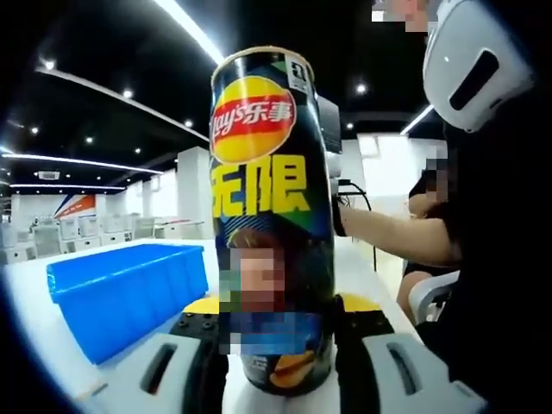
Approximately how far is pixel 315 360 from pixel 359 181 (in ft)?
16.333

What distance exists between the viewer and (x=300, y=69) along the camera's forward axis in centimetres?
7.6

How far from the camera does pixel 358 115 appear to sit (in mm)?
3489

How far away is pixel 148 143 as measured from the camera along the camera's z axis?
10.888 ft

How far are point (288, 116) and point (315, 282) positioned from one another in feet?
0.233

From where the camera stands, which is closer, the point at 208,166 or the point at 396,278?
the point at 396,278

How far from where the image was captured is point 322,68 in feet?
6.939

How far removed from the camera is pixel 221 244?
0.074 meters

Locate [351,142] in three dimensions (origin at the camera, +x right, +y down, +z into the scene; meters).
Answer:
(1.919, -1.881, 4.579)

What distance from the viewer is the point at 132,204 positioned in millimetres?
4935

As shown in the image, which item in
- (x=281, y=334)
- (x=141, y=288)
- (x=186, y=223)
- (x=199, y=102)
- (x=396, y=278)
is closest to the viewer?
(x=281, y=334)

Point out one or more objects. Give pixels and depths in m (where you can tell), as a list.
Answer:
- blue box (129, 293)
- white table (34, 319)
- chip container (272, 216): 0.067 m

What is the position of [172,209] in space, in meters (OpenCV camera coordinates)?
(-3.226, -0.029, 4.654)

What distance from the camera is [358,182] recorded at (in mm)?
4540

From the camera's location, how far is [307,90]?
0.254ft

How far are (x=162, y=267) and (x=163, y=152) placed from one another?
5170 mm

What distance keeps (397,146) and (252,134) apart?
5.554 meters

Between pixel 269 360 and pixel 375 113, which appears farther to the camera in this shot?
pixel 375 113
